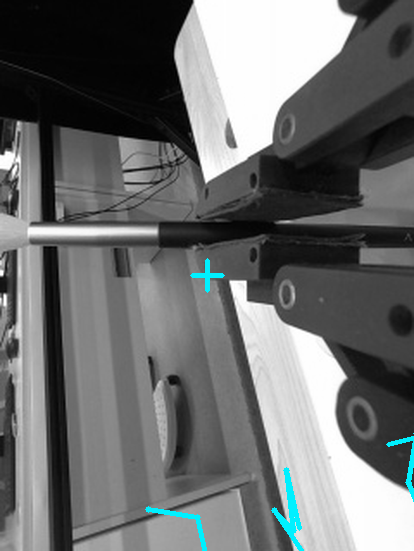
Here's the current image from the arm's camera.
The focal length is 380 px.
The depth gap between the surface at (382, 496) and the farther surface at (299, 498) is 9 centimeters.
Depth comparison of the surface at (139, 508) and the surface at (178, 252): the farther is the surface at (178, 252).
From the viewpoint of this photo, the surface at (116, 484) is 114 centimeters away.
